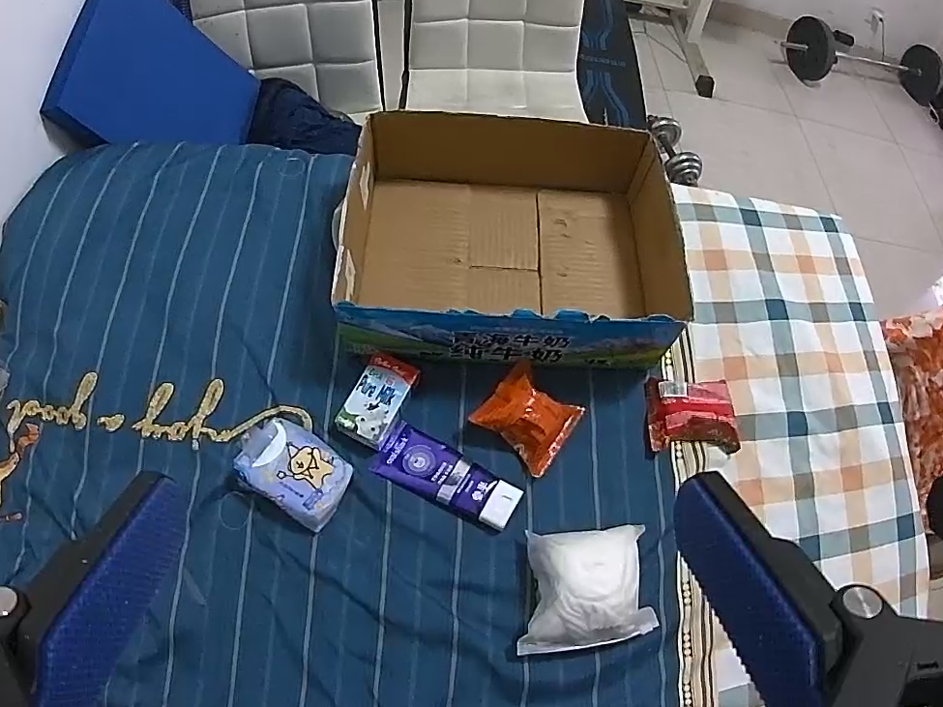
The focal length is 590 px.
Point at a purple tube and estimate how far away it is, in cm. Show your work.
Position in the image: (411, 459)
Edges: (381, 443), (513, 510)
Size in the image = sqrt((513 - 381)**2 + (510 - 443)**2) = 148 px
Real size ~ 14.1 cm
Distance from the camera = focal length * real size / size in the image = 590 * 14.1 / 148 = 56.2 cm
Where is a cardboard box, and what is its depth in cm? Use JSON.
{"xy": [486, 237], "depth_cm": 68.8}
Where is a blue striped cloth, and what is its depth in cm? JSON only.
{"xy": [363, 642], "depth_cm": 46.3}
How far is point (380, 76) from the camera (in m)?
1.17
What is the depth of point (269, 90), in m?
1.11
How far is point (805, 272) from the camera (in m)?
0.67
